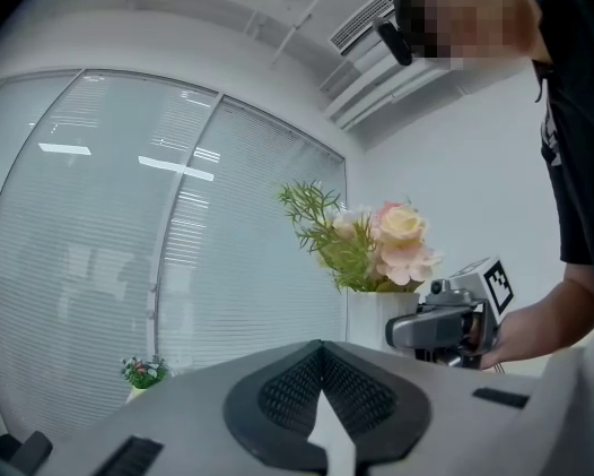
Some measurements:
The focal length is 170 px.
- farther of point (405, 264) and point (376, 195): point (376, 195)
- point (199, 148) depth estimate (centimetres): 83.6
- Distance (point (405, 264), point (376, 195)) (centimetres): 146.6
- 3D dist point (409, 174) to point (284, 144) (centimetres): 99.3
